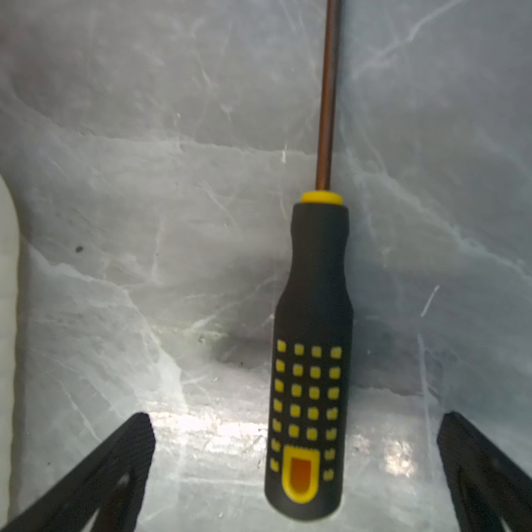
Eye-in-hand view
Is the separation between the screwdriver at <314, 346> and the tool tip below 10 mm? No
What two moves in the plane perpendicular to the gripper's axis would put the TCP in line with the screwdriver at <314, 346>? Right 4 mm, up 26 mm
